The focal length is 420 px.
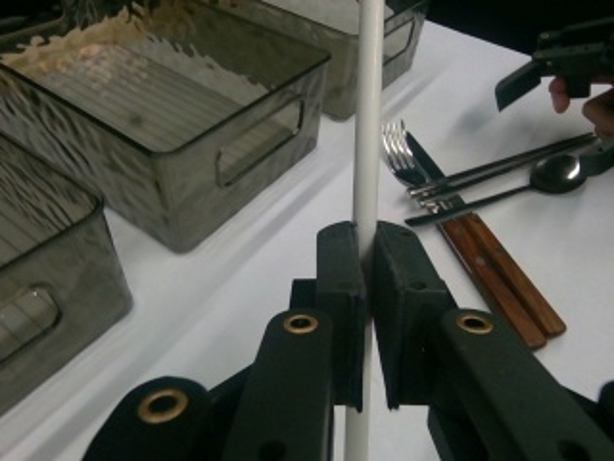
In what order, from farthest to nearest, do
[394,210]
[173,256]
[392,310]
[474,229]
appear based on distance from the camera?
[394,210] > [474,229] > [173,256] > [392,310]

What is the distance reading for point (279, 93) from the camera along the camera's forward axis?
0.818 feet

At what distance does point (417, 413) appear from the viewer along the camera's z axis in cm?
20.2

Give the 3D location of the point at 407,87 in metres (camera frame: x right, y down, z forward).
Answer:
(0.104, -0.147, 0.423)

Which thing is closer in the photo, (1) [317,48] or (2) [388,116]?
(1) [317,48]

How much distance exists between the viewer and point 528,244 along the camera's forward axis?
28.6 centimetres

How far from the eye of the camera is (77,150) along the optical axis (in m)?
0.24

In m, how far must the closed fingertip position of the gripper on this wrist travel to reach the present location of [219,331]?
0.14

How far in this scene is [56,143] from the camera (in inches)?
10.10

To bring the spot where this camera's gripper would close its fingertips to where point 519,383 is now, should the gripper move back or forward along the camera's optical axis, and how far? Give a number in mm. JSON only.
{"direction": "back", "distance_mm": 57}

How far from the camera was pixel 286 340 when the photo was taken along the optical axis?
0.07m

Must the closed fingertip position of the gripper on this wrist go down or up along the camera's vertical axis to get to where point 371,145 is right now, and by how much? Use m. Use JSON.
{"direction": "up", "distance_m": 0.029}

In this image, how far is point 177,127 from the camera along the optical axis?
338 millimetres

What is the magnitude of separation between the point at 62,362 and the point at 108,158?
10.5 cm

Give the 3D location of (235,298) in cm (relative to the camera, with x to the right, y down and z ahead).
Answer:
(-4.1, 3.9, 23.8)

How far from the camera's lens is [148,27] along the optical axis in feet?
1.28

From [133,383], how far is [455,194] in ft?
0.79

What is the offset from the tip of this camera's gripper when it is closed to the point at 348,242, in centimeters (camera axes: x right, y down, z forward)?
(-0.6, -0.4, -1.7)

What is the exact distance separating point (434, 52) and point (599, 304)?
347mm

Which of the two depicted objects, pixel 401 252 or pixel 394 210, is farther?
pixel 394 210

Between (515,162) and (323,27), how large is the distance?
0.19 meters

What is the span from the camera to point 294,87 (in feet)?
0.85

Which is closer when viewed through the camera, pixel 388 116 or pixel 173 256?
pixel 173 256

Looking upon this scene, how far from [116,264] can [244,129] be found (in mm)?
99

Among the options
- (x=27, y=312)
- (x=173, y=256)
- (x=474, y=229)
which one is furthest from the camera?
(x=474, y=229)

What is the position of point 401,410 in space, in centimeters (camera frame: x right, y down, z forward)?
(4.7, 8.9, 20.3)

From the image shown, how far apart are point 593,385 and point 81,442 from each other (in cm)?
25.8
